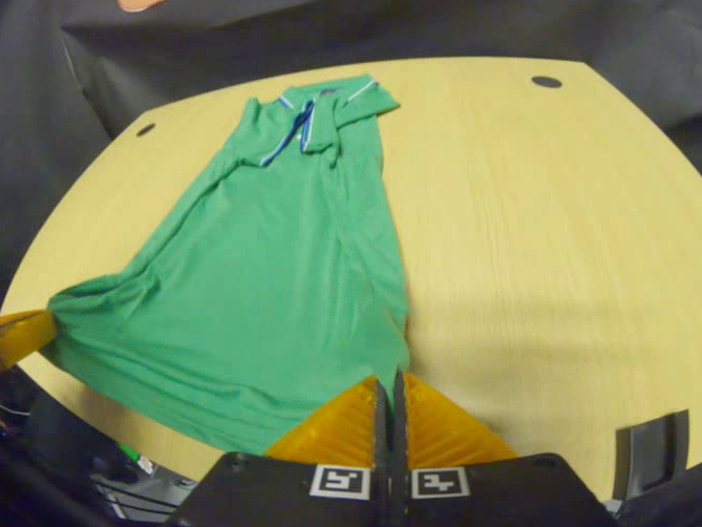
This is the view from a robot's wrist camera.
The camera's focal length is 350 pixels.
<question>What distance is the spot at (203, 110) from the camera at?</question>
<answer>58.0 cm</answer>
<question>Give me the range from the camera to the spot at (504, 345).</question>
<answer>21.2 cm</answer>
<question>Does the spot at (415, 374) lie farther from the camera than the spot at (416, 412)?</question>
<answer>yes</answer>
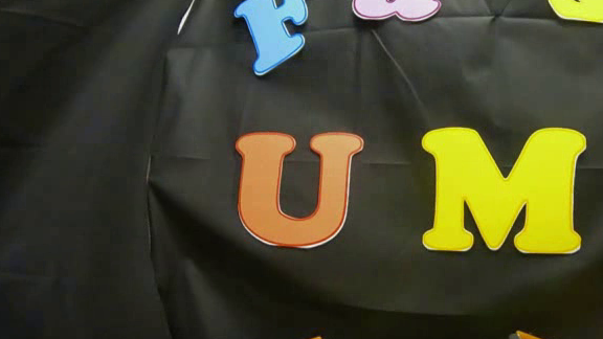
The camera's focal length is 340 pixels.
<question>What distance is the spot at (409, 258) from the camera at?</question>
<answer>57.1 cm</answer>
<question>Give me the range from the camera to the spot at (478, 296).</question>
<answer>51.8 cm</answer>
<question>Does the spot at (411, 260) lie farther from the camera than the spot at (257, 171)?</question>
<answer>no</answer>
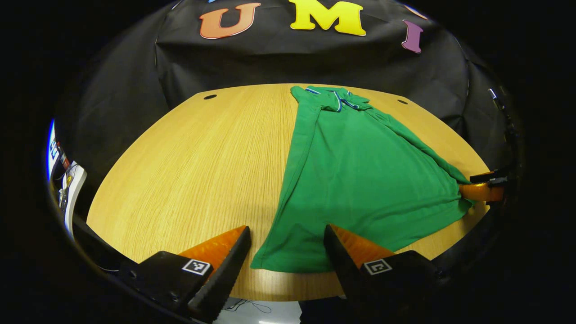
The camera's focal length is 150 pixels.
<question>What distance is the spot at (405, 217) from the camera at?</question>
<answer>12.5 cm</answer>
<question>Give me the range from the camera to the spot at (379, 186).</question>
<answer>16.4 cm</answer>
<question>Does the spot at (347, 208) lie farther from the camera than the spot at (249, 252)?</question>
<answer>yes</answer>
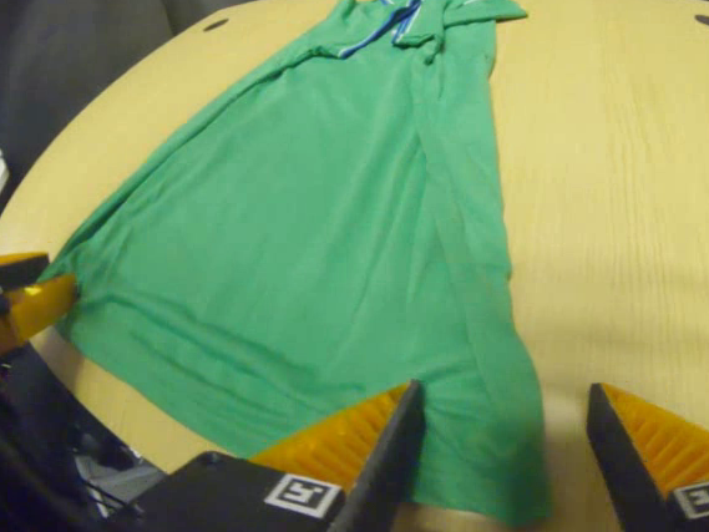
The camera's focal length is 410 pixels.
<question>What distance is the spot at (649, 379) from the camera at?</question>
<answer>12.5 cm</answer>
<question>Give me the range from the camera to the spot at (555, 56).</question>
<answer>26.7 cm</answer>
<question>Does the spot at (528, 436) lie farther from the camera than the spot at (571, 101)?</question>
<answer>no</answer>
